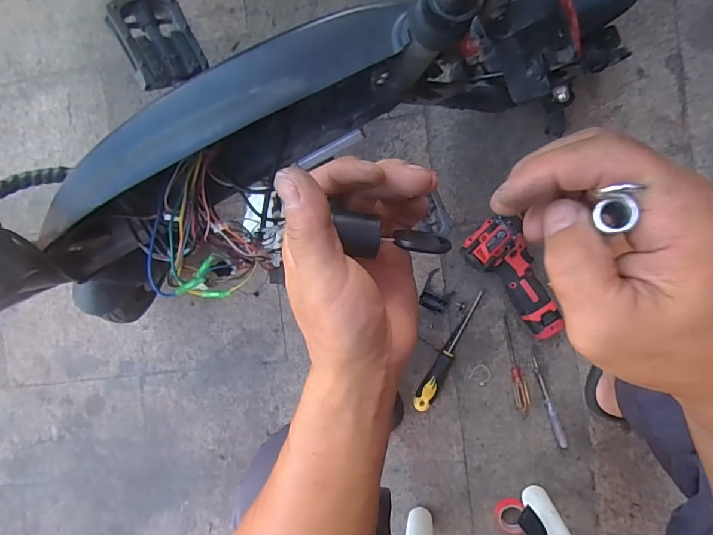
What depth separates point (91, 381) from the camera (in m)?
0.869

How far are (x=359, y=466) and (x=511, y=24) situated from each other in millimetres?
301

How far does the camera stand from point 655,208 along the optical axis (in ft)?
0.499

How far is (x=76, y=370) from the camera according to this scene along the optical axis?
0.873 meters

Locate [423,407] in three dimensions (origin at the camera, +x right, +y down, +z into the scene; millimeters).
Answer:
(111, 231, 730)

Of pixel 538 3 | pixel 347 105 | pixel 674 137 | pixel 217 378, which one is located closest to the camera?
pixel 538 3

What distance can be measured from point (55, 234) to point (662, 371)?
1.389 feet

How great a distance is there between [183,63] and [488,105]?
1.110ft

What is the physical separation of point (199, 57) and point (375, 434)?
0.427 m

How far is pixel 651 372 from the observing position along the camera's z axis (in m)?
0.166

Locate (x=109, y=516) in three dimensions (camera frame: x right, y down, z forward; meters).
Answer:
(-0.467, 0.470, 0.847)

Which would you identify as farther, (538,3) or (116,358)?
(116,358)

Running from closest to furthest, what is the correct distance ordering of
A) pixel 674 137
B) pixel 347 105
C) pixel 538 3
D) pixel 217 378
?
pixel 538 3 → pixel 347 105 → pixel 674 137 → pixel 217 378

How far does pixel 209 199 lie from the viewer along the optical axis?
42.0 cm

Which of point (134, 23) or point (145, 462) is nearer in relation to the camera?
point (134, 23)

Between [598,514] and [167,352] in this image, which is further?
[167,352]

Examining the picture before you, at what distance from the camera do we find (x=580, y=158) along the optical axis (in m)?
0.160

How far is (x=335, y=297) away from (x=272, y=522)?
14.5 cm

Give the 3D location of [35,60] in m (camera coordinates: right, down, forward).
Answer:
(-0.638, -0.412, 0.896)

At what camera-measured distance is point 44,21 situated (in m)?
0.873

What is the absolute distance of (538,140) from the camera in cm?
70.8

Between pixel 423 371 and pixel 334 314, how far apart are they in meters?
0.588

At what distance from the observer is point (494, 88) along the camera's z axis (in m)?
0.500
